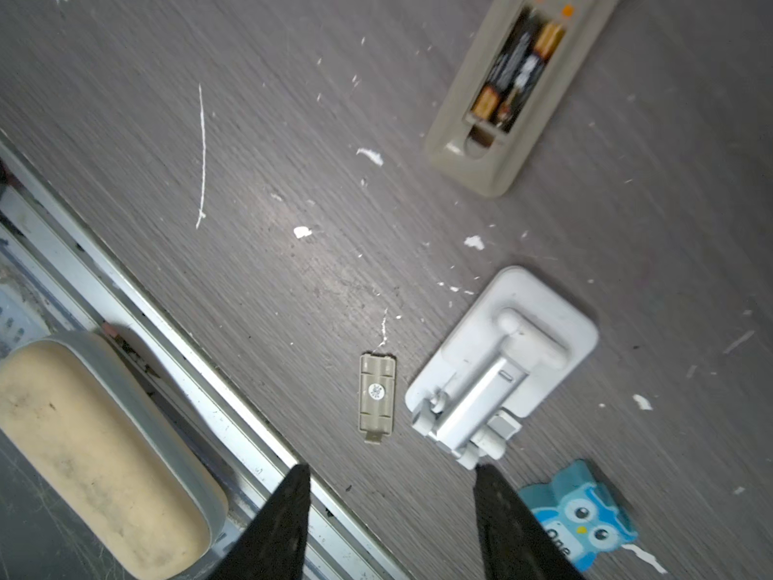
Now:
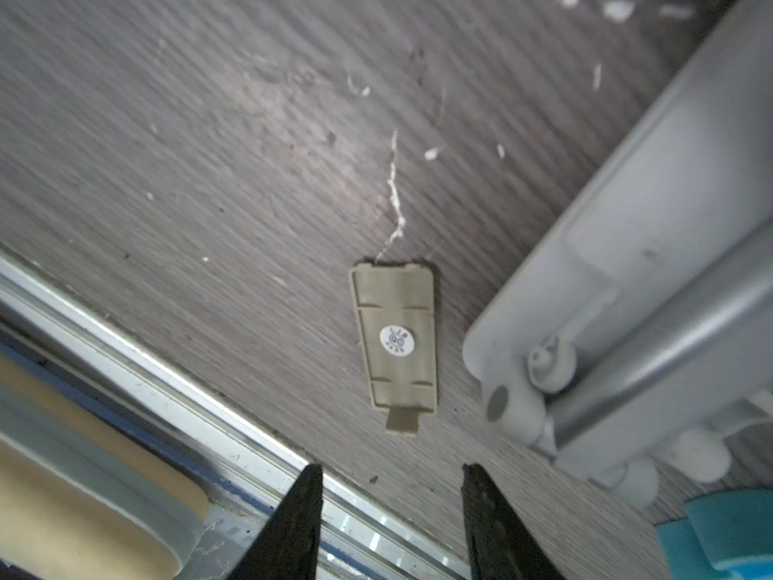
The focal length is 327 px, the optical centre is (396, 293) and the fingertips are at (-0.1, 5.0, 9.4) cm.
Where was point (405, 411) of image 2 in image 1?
[375, 433]
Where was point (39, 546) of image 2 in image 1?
[139, 505]
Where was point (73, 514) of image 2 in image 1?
[164, 488]
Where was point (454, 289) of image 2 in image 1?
[404, 369]
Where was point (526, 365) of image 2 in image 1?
[429, 402]
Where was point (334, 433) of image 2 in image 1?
[331, 451]
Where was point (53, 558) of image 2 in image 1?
[143, 516]
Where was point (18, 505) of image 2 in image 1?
[139, 474]
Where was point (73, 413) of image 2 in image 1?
[169, 426]
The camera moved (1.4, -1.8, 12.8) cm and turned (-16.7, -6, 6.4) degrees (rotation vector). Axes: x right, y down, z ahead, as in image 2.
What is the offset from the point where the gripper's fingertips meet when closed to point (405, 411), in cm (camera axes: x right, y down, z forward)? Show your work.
Match in image 1: (375, 433)
Lens distortion: small, but non-square pixels can throw off triangulation
Depth by eye ≈ 12.0 cm
Right of the camera ≈ 0.4 cm
Down from the camera ≈ 4.1 cm
From the fingertips = (right, down, depth) − fingertips = (0.4, 4.1, 12.0) − (-0.1, 5.0, 9.4) = (0.5, -0.9, 2.6) cm
Is that point where the fingertips would close? no
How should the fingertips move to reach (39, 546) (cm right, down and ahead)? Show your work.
Match in image 1: (139, 505)
Lens distortion: small
Corrected for the turn = (139, 505) rotated by (16.7, 6, -6.4) degrees = (234, 399)
Parallax in x = 234 − 39 = 195 px
Pixels from centre = 234 − 396 = -162 px
Depth = (focal length × move right − pixels from centre × move ahead) ÷ parallax = (327 × 1.4 − (-162) × 12.8) ÷ 195 = (457.8 − (-2073.6)) ÷ 195 = 2531.4 ÷ 195 = 13.0 cm
Right of the camera ≈ -14.3 cm
Down from the camera ≈ 9.5 cm
From the fingertips = (right, down, depth) − fingertips = (-14.3, 9.5, 13.0) − (-0.1, 5.0, 9.4) = (-14.2, 4.5, 3.6) cm
Is that point where the fingertips would close? no
